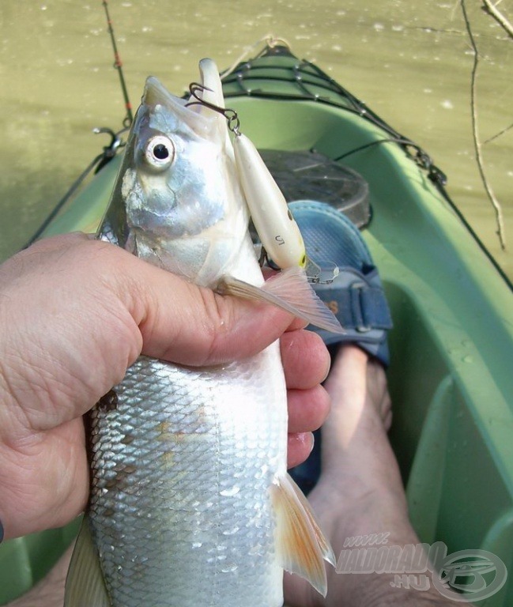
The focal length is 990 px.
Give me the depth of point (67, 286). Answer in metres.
0.425

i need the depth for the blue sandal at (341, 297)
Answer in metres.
0.736

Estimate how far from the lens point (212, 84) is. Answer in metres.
0.438

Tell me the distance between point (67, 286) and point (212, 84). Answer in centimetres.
10.9

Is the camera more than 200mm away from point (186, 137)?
Yes.

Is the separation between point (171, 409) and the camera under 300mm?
No.

